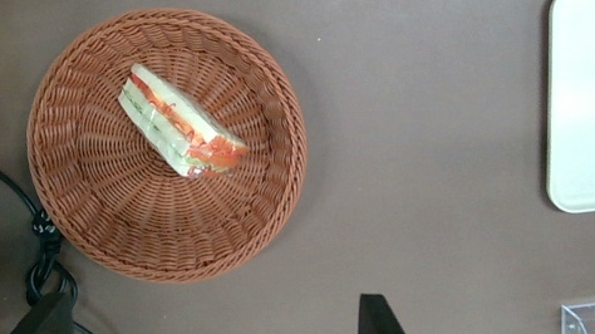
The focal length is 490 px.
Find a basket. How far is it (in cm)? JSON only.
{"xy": [89, 190], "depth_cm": 56.0}
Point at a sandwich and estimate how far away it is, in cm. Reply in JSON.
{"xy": [181, 122], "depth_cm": 45.3}
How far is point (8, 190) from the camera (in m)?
0.575
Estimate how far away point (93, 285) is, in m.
0.599
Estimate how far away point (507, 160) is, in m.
0.572
